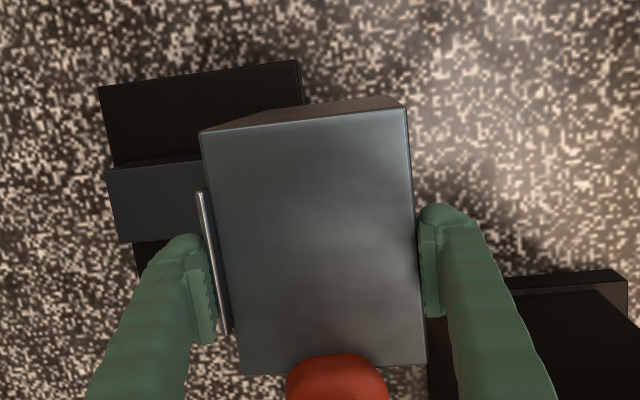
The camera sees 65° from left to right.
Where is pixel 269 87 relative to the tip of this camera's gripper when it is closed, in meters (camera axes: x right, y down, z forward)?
(-0.039, -0.120, 0.170)

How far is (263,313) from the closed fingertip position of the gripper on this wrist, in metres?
0.034

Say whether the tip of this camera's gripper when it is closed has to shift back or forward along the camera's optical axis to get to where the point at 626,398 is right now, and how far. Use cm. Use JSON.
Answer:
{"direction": "forward", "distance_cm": 4.8}

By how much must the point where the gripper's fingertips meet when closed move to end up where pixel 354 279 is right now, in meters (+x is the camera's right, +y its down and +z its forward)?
(0.018, 0.007, -0.008)

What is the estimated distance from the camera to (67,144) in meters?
0.455

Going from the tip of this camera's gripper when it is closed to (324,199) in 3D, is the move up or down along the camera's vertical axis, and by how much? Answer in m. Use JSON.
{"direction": "up", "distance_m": 0.029}

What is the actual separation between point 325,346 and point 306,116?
0.349 feet

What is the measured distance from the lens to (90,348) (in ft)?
1.654

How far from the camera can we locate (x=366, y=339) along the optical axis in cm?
23.0

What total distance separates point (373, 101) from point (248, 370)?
0.154 m

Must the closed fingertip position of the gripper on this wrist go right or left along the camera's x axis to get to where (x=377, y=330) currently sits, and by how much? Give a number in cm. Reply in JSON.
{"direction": "right", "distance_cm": 2.9}

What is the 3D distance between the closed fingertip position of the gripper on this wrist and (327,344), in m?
0.039

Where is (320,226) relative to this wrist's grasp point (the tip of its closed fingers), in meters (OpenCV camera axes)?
(0.002, -0.018, -0.012)

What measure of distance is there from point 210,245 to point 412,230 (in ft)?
0.292

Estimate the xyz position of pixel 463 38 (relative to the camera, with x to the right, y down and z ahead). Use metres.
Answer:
(0.116, -0.131, 0.403)

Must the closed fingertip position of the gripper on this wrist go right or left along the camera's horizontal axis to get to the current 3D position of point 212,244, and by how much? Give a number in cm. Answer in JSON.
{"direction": "left", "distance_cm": 4.6}

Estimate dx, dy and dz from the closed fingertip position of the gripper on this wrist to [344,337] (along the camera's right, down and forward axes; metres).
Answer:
(0.013, 0.035, -0.001)

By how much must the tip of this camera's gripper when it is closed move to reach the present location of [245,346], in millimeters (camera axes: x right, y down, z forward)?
(-33, 40, 5)

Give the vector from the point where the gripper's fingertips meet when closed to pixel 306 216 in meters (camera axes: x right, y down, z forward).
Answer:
(-0.004, -0.022, -0.013)

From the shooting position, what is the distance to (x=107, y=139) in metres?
0.451
